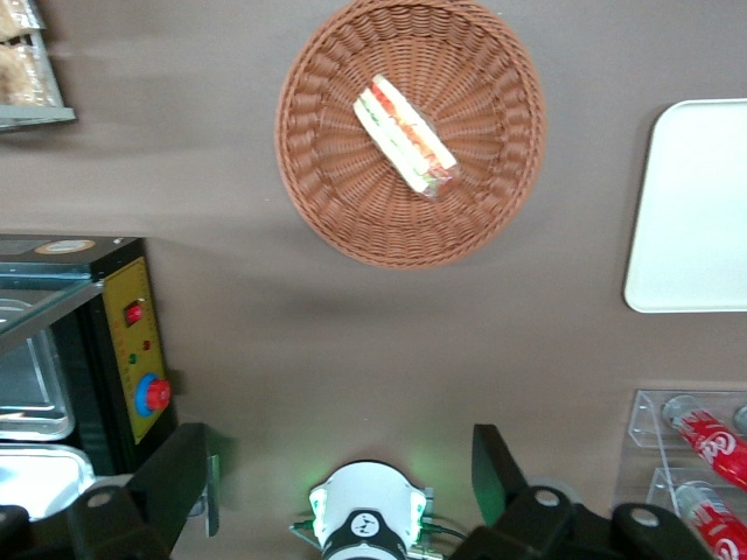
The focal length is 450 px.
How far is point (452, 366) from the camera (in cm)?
65.6
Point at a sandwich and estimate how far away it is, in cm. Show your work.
Position in the image: (404, 135)
Edge pixels: (382, 153), (425, 120)
Span in the image = sqrt((425 - 382)**2 + (153 - 120)**2) = 54 px
Physical span ~ 5.3 cm
Distance = focal length * physical span / span in the image = 450 * 5.3 / 54 = 44.2 cm
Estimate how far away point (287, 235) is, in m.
0.594
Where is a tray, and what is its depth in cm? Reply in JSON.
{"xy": [695, 210], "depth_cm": 56.5}
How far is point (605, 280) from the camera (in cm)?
60.3
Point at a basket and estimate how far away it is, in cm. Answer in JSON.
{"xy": [339, 198], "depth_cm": 56.2}
